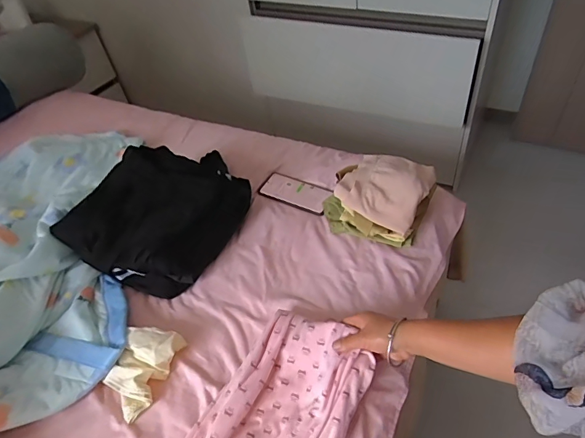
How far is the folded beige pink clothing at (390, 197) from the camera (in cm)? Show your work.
Opposite edges: (338, 181), (414, 221)
Real size parallel to the image plane ~ 16.9 cm
Size in pixels = sqrt((414 - 338)**2 + (221 - 181)**2) = 86 px
Focal length ~ 410 px
Distance from the camera = focal length * real size / size in pixels = 410 * 16.9 / 86 = 80.6 cm
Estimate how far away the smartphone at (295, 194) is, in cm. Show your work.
Opposite edges: (264, 181), (324, 203)
Real size parallel to the image plane ~ 14.4 cm
Size in pixels = sqrt((324 - 264)**2 + (203 - 181)**2) = 64 px
Distance from the camera = focal length * real size / size in pixels = 410 * 14.4 / 64 = 92.2 cm
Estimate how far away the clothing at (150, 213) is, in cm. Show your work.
Opposite edges: (219, 152), (102, 273)
Real size parallel to the image plane ~ 33.5 cm
Size in pixels = sqrt((219 - 102)**2 + (273 - 152)**2) = 168 px
Distance from the camera = focal length * real size / size in pixels = 410 * 33.5 / 168 = 81.8 cm
